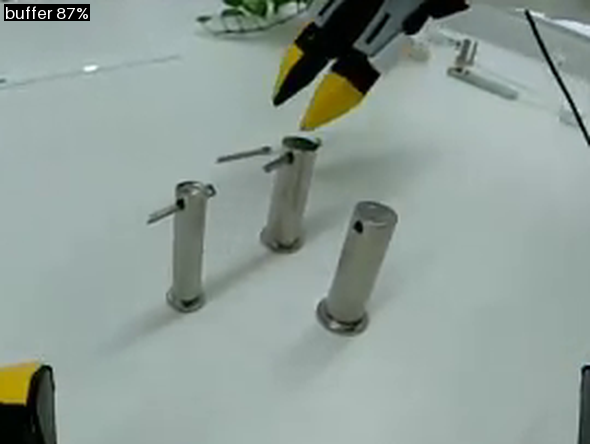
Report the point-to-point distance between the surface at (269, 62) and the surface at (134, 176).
40.4 centimeters.
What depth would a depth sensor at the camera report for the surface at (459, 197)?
37.9 centimeters.
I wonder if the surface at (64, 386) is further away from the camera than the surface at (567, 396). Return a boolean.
False
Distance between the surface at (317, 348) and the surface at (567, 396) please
13.6 centimeters.
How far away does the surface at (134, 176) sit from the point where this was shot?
31.1 centimeters.
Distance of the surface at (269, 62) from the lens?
65.2 centimeters.
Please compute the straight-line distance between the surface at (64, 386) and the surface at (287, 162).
15.4 centimeters.
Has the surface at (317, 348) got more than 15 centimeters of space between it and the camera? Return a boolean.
True
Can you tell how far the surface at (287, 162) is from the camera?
24.1 centimeters.
